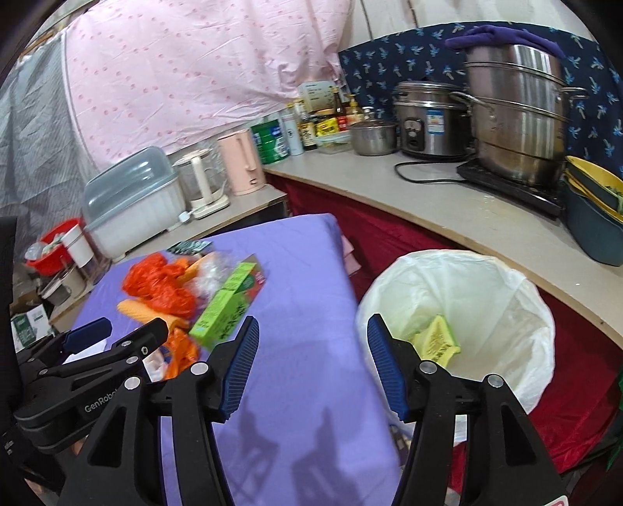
**How far back from the lens is point (214, 81), in millimetres?**
732 millimetres

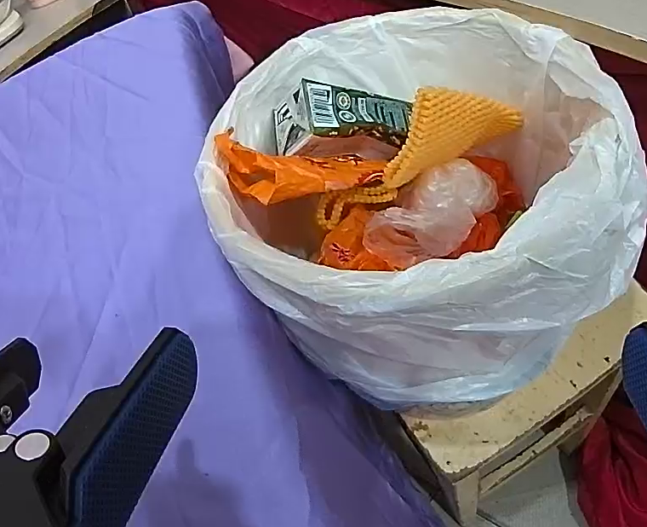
**How far back from the lens is point (446, 439), in millimetres?**
431 millimetres

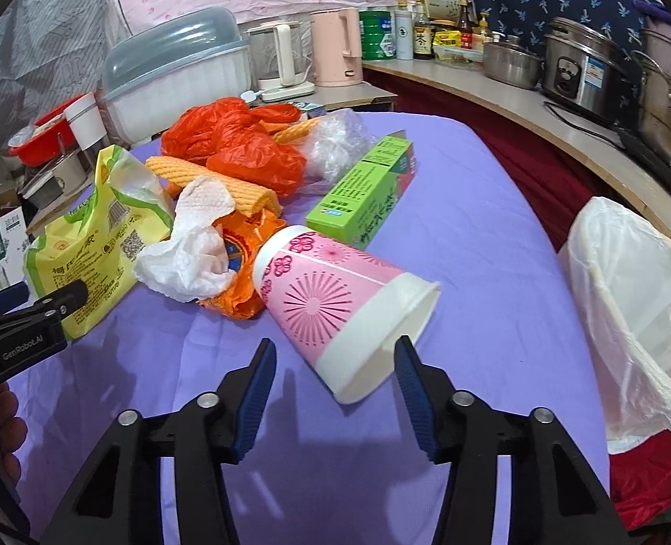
**How far back from the lens is point (340, 188), in millimetres?**
199 millimetres

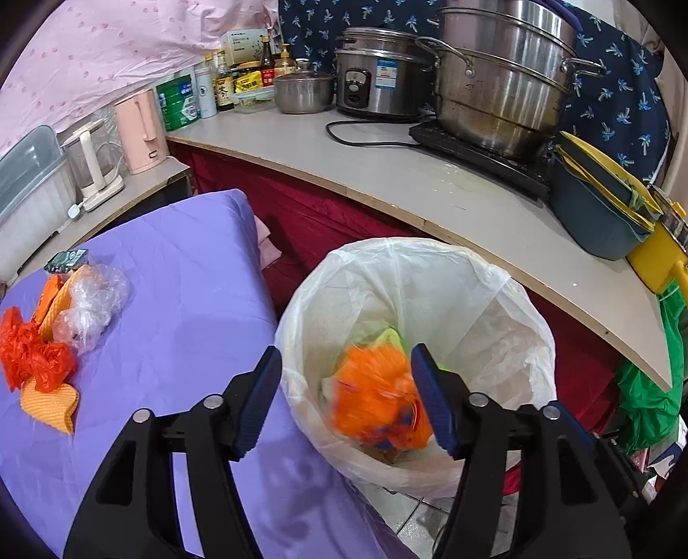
**How far back from the lens is point (476, 265), in millimetres?**
273 millimetres

